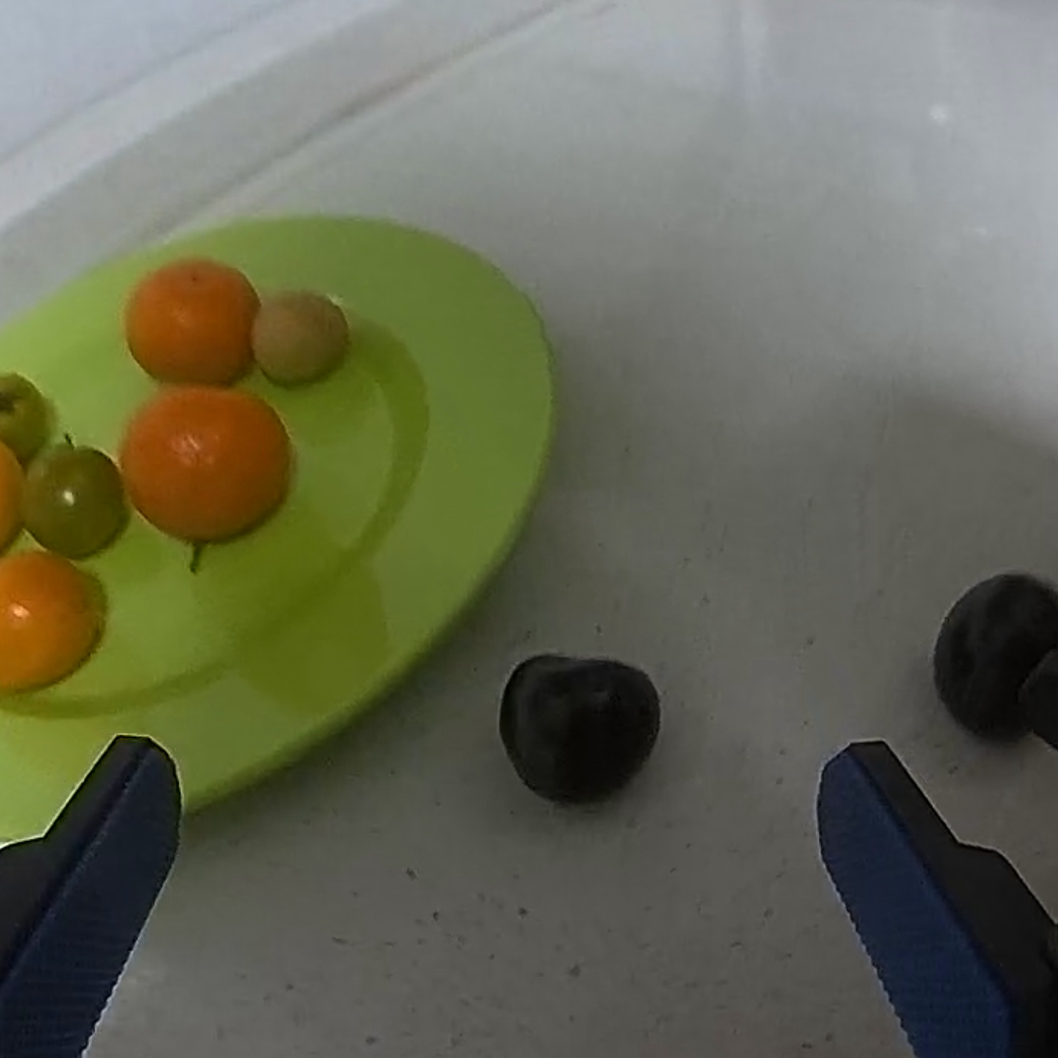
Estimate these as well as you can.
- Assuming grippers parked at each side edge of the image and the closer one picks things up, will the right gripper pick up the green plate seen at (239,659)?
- No
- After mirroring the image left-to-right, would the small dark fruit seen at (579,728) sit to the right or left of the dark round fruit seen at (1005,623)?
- Right
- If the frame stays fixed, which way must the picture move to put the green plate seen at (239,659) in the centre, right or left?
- Right
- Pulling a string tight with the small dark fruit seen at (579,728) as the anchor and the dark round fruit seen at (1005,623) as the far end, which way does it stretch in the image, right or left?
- Right
